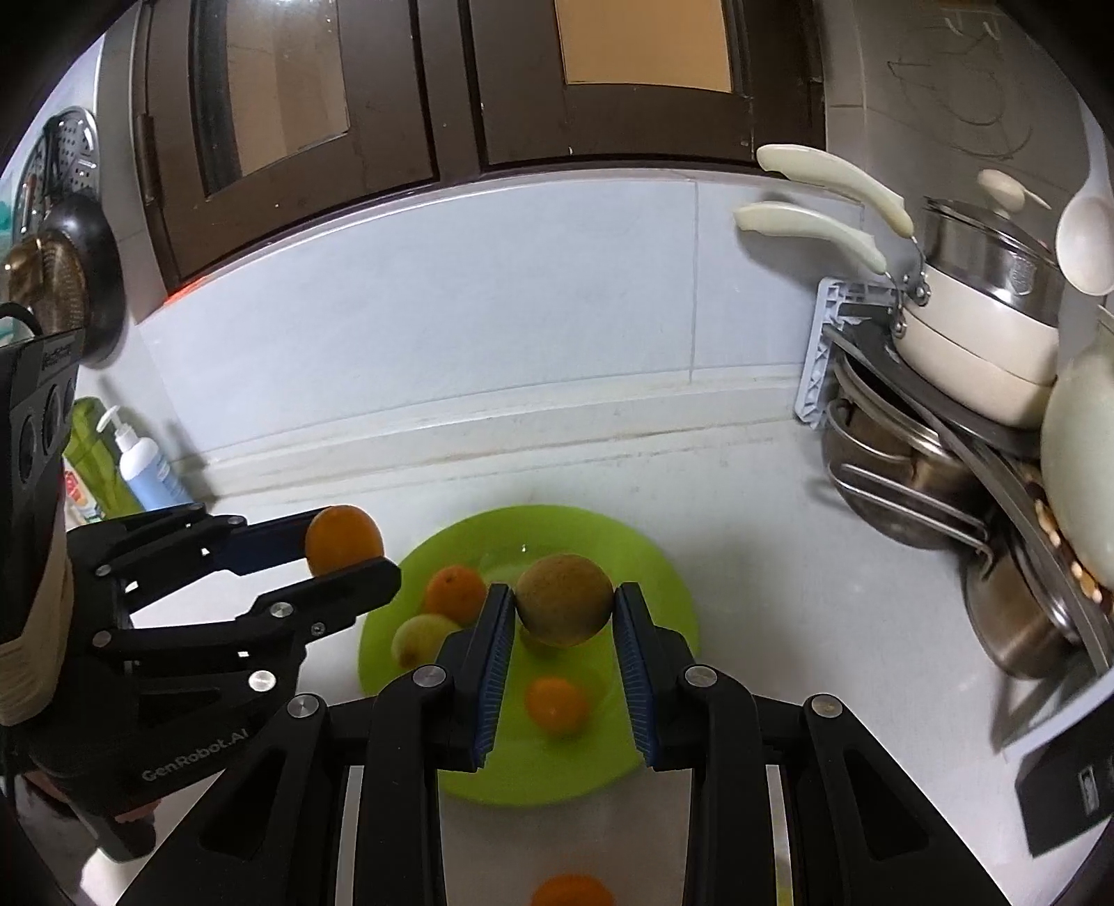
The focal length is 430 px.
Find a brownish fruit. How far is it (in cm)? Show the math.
Location: (562, 592)
Endpoints: (527, 630), (600, 568)
Size in pixels = √((600 − 527)² + (630 − 568)²) = 96 px
True size ≈ 2.7 cm
Distance from the camera = focal length × true size ÷ size in pixels = 430 × 2.7 ÷ 96 = 12.1 cm
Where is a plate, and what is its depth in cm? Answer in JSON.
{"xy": [531, 769], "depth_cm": 19.5}
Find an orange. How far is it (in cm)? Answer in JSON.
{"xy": [342, 536], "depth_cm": 13.5}
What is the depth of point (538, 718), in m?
0.208
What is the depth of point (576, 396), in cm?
40.0
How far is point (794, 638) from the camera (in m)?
0.247
